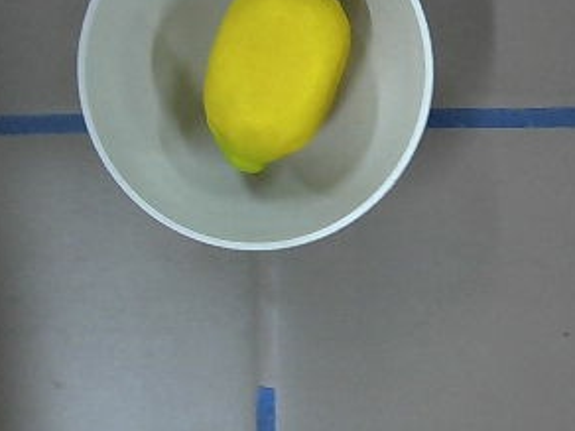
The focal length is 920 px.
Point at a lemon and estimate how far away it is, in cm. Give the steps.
Location: (280, 44)
Endpoints: (213, 49), (336, 90)
Apparent size = √((336 - 213)² + (90 - 49)²) = 130 px
Actual size ≈ 5.7 cm
Distance = focal length × actual size / apparent size = 920 × 5.7 / 130 = 40.3 cm
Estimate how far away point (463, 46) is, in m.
0.451
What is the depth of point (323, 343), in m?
0.470
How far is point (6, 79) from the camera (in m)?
0.461
